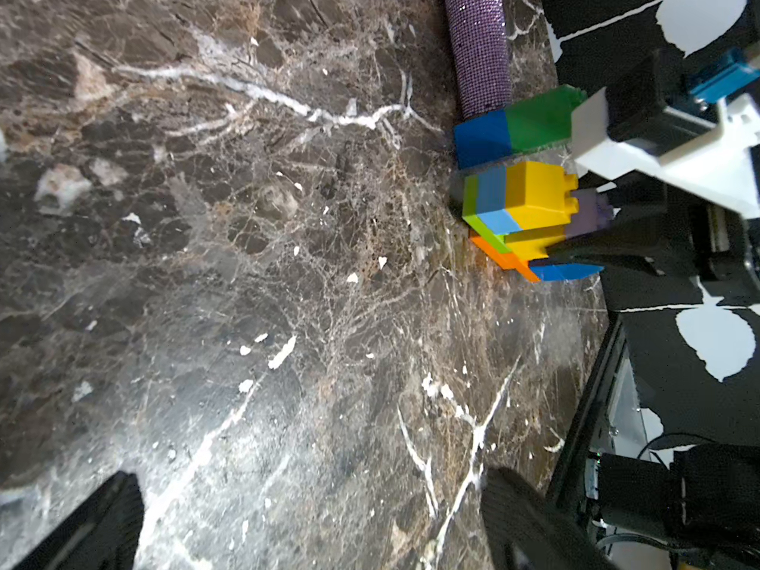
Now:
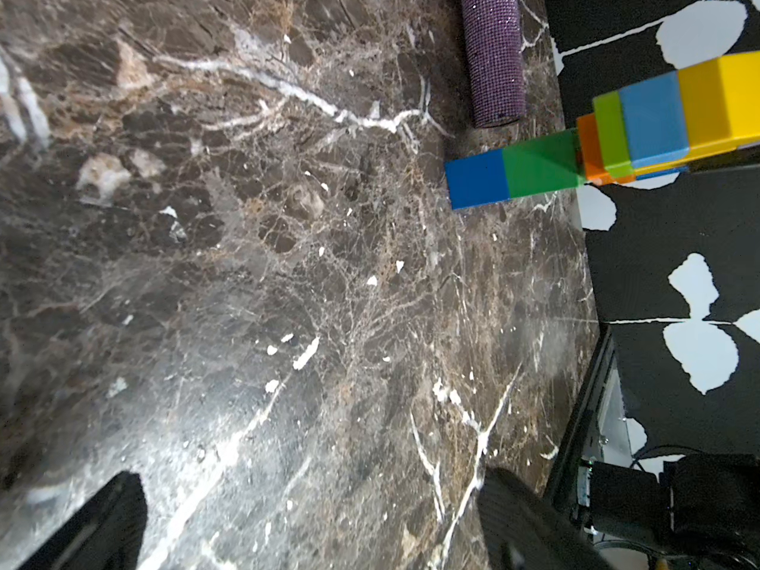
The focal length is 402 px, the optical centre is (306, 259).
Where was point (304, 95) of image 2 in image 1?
[274, 96]
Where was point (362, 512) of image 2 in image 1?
[346, 509]
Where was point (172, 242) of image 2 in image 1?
[136, 248]
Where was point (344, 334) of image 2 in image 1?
[323, 332]
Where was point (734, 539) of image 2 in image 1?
[750, 533]
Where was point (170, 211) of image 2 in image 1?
[134, 217]
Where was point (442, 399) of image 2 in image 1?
[432, 394]
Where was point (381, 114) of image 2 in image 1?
[359, 111]
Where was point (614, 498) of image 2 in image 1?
[625, 490]
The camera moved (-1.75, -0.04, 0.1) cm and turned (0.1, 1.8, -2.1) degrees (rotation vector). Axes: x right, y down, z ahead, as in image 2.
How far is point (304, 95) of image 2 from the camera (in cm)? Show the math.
Match in image 1: (274, 96)
Lens distortion: small, but non-square pixels can throw off triangulation
Estimated depth ~ 18.9 cm
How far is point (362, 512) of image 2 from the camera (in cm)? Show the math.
Match in image 1: (346, 509)
Lens distortion: small, but non-square pixels can throw off triangulation
Estimated depth ~ 19.3 cm
